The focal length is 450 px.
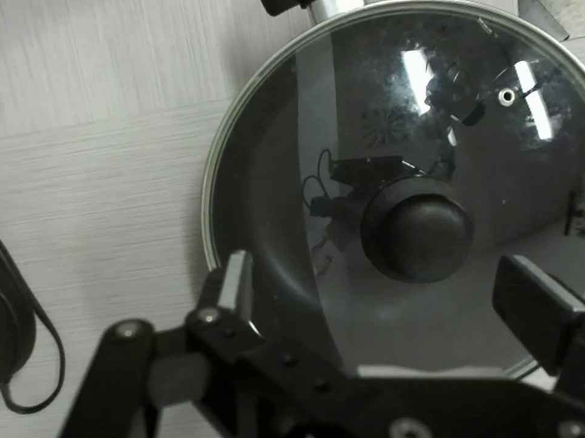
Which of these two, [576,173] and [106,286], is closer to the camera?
[576,173]

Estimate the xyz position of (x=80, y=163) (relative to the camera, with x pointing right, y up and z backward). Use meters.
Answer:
(-0.192, 0.050, -0.403)

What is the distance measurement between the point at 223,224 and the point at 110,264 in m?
0.18

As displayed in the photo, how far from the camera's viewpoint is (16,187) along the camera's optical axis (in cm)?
41.2

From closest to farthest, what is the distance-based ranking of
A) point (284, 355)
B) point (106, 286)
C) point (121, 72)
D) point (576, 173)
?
point (284, 355) → point (576, 173) → point (121, 72) → point (106, 286)

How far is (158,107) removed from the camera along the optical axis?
15.32 inches

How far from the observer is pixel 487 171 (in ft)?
0.87

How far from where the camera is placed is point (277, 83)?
0.27 m

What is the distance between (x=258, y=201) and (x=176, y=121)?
14.6 centimetres

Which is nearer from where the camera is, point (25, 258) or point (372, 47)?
point (372, 47)

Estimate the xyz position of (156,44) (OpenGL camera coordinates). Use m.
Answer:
(-0.115, 0.148, -0.378)

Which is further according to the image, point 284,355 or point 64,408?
point 64,408

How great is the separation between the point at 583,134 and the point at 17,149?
440mm

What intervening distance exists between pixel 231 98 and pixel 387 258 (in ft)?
0.72

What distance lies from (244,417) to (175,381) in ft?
0.07

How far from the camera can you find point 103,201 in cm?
40.9

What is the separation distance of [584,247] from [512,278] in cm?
14.5

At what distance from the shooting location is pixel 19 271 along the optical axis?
0.43 metres

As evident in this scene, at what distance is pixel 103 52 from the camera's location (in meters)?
0.38

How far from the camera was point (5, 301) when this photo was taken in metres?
0.40

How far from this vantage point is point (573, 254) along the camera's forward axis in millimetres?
262

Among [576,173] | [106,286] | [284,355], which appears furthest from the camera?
[106,286]

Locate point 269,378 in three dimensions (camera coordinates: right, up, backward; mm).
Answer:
(-4, -31, -87)
